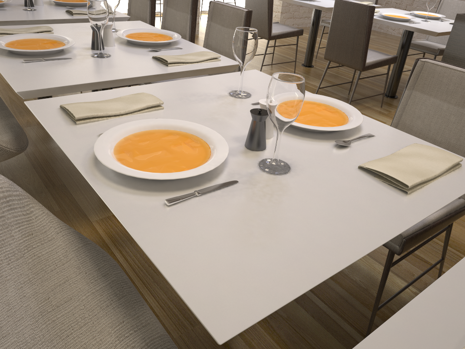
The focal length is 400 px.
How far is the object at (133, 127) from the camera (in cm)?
99.0
